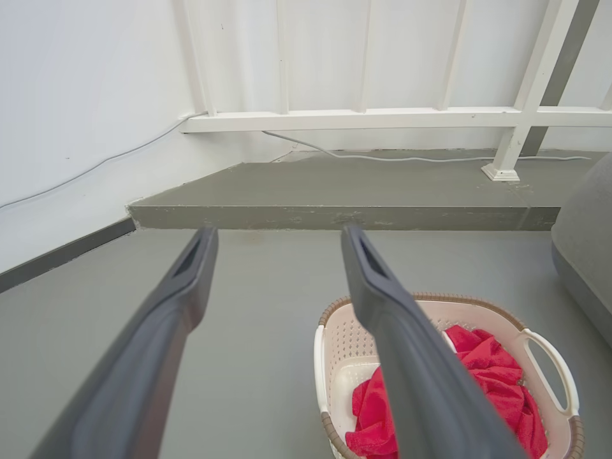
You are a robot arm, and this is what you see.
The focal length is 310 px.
Question: Is the camera more than 190 cm away from the step located at (338, 217)? Write 1 for yes and 0 for no.
Answer: 0

Question: distance camera point (495, 81)
Answer: 93.4 cm

Question: Which is at a greater distance from the camera, point (241, 357) or point (225, 234)?
Answer: point (225, 234)

Question: Looking at this photo, what's the depth of point (347, 94)?
Answer: 92.6 cm

Question: So how far away from us is point (408, 229) in this picture?
Answer: 81.0 cm

Question: Could you estimate how far point (117, 252) is from the camera?
Answer: 74.0 cm

Question: Estimate depth: point (262, 79).
Answer: 86.6 cm

Question: Could you work out the distance between the step located at (338, 217) and point (225, 234)?
Answer: 29.3 cm

